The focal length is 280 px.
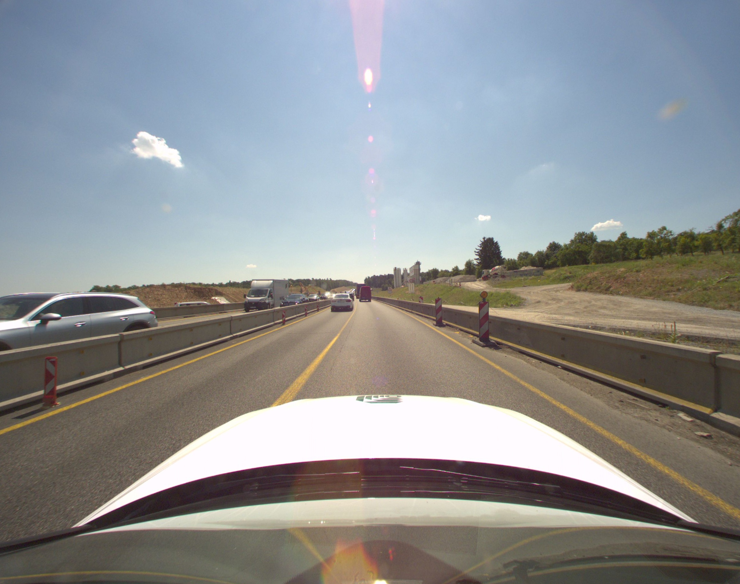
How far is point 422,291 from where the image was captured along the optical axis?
6914cm

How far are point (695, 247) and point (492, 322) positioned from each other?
104056mm

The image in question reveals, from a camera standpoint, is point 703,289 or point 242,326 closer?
point 242,326

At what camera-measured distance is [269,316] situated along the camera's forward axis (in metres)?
12.9

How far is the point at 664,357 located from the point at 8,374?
8741mm

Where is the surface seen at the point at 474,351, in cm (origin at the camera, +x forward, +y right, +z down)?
(696, 249, 151)

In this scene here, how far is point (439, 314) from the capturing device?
1241 cm

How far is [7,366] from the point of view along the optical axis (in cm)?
370

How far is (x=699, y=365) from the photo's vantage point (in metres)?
3.23

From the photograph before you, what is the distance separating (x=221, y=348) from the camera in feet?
26.1

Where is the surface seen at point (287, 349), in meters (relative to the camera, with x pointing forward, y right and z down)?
(7.62, -2.40, 1.61)

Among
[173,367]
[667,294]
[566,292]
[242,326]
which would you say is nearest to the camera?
[173,367]

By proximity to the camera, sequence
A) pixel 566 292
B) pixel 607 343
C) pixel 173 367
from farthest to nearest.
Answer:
pixel 566 292 → pixel 173 367 → pixel 607 343

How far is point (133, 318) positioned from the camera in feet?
23.9

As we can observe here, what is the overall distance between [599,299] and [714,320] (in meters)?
10.5

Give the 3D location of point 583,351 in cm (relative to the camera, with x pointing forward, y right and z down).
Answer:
(492, 370, 107)

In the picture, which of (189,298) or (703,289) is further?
(189,298)

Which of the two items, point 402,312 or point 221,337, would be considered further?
point 402,312

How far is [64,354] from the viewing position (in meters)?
4.23

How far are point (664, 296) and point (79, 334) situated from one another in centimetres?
3050

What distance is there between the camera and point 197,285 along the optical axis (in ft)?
262

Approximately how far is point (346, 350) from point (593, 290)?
29.1 m

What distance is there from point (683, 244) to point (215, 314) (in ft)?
359
